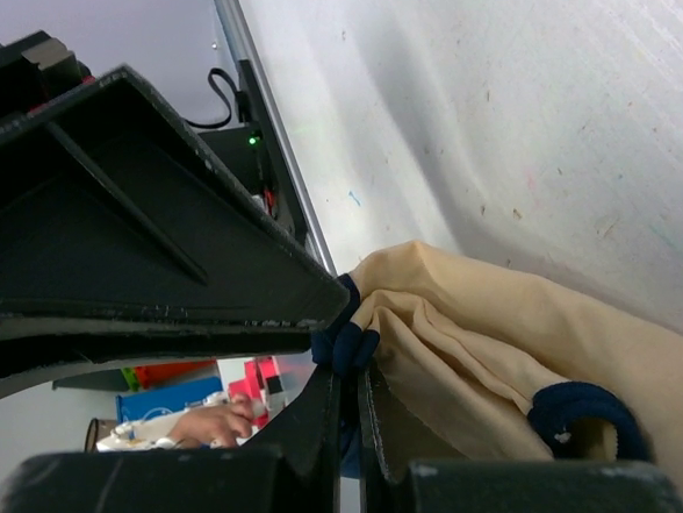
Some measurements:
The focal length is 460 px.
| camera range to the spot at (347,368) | 12.1 cm |
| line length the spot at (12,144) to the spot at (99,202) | 2.1 cm |
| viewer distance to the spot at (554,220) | 11.3 cm |
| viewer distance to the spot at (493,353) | 10.8 cm |
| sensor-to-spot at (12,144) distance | 9.7 cm |
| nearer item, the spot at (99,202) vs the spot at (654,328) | the spot at (654,328) |
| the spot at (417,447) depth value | 7.5 cm |
